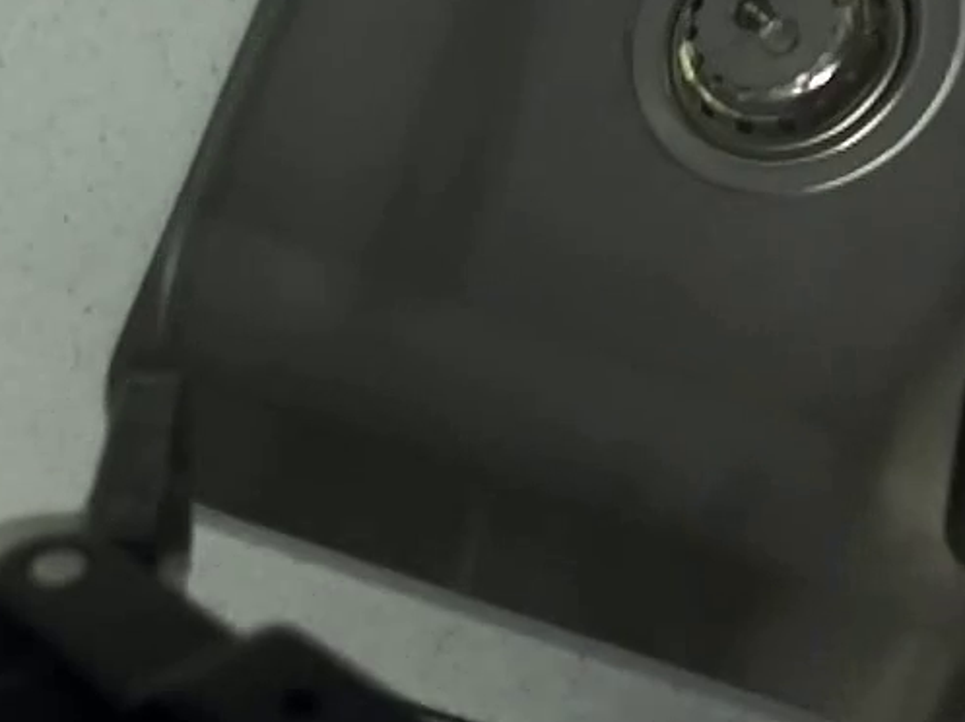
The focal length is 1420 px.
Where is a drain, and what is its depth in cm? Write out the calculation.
Pixel: (795, 18)
Edge pixels: (670, 41), (905, 41)
Size in the image = 905 − 670 = 235 px
Physical size ≈ 8.4 cm
Distance = focal length × physical size ÷ size in the image = 1420 × 8.4 ÷ 235 = 50.8 cm
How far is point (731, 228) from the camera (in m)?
0.533
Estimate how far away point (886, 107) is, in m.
0.518
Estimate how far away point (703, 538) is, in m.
0.557
